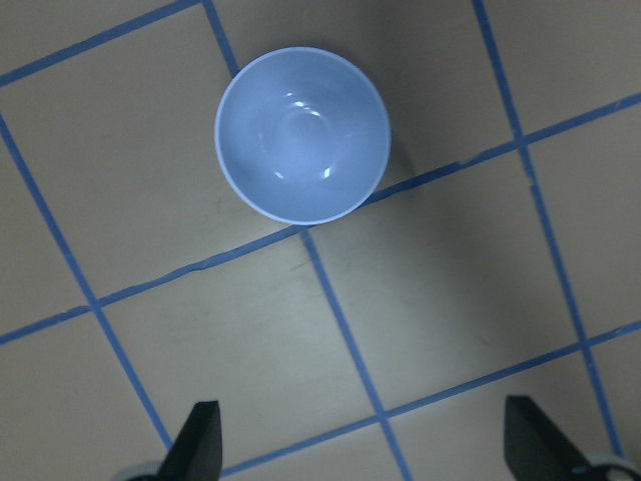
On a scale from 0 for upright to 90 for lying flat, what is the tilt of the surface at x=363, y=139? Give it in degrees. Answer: 28
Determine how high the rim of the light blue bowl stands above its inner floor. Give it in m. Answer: 0.063
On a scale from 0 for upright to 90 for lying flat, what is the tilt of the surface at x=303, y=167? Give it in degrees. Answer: 84
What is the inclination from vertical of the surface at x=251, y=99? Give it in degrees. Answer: 27
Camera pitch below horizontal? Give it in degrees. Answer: 79
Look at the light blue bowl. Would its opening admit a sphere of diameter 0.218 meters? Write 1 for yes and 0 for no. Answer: 0
